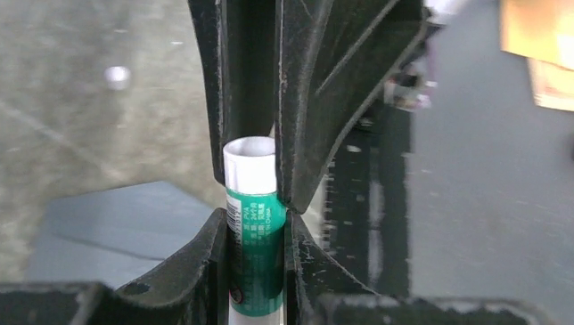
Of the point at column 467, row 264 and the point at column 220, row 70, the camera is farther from the point at column 467, row 264.
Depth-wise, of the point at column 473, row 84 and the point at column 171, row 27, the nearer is the point at column 171, row 27.
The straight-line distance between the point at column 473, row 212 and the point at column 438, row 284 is 4.8 inches.
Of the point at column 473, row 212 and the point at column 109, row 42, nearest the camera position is the point at column 109, row 42.
